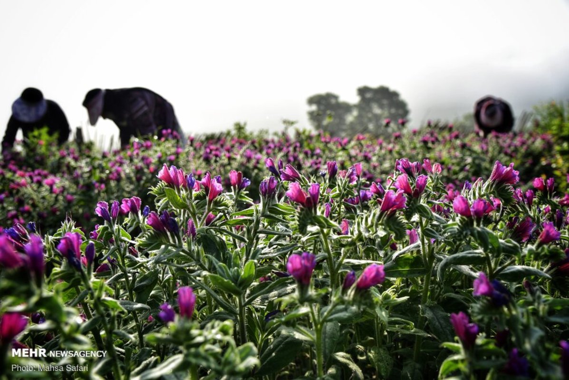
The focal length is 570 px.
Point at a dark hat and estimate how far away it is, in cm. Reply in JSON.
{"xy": [94, 104], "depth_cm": 460.5}
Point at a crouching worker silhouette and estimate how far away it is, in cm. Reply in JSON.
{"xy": [133, 112], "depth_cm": 470.3}
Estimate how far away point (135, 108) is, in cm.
468.3
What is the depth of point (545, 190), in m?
1.715
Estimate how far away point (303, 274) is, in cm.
133.4
